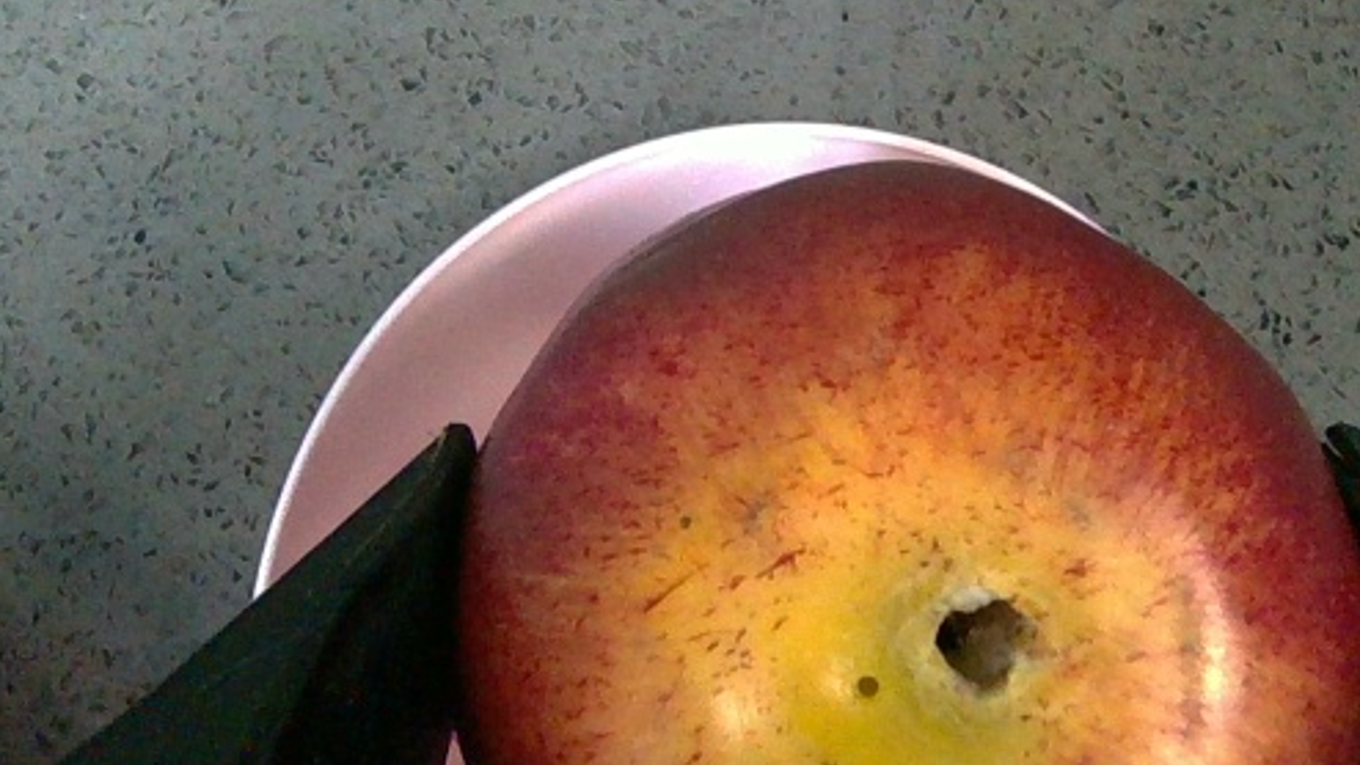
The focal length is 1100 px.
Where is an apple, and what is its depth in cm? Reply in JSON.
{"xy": [907, 546], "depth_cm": 6.9}
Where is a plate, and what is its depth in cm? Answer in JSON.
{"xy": [461, 334], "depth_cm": 13.9}
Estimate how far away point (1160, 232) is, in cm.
17.8
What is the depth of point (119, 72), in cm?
20.3
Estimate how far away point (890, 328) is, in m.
0.074
